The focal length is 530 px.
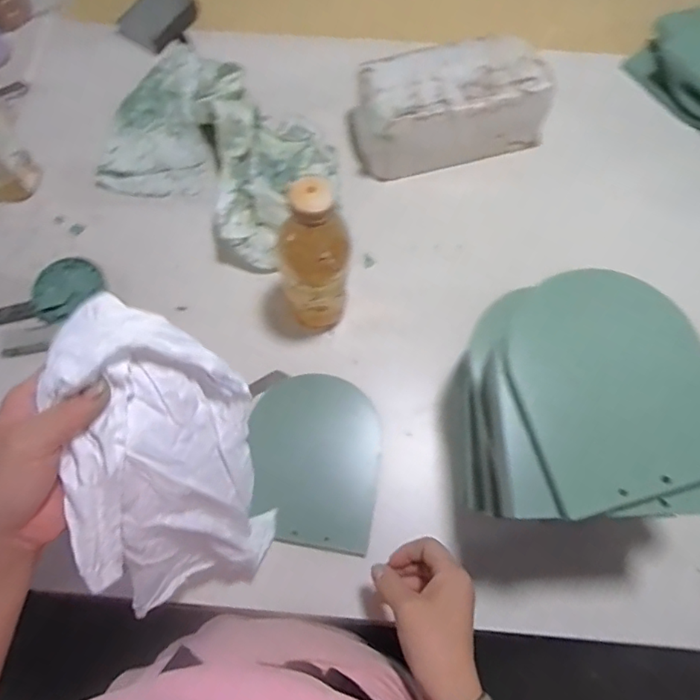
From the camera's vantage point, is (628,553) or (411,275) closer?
(628,553)

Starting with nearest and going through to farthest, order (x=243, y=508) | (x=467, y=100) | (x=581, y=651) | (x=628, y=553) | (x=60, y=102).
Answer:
(x=243, y=508) → (x=628, y=553) → (x=467, y=100) → (x=60, y=102) → (x=581, y=651)

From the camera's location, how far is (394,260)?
650mm

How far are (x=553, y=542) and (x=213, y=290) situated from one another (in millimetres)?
467

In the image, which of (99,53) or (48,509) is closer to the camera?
(48,509)

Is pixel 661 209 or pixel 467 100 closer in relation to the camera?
pixel 467 100

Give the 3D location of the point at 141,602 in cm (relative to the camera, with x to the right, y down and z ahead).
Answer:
(-16.9, 20.5, 43.2)

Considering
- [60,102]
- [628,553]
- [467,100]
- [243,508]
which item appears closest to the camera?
[243,508]

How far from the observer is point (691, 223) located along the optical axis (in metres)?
0.75

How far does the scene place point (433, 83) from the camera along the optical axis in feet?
1.99

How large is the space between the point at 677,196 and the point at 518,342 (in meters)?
0.53

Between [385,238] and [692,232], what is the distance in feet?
1.47

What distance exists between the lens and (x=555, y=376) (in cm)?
39.3

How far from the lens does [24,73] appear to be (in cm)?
76.1

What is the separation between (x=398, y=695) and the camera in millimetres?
426

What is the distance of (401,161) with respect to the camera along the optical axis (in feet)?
2.09

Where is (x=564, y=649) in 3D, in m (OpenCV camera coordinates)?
(0.500, 0.698, 1.240)

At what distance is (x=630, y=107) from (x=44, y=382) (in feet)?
2.61

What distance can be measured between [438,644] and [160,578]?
0.23 m

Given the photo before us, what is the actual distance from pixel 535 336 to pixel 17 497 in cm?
36.3

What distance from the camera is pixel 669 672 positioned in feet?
3.91

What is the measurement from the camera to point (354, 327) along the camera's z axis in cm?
62.4

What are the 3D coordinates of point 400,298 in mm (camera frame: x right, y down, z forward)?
(60, -61, 637)
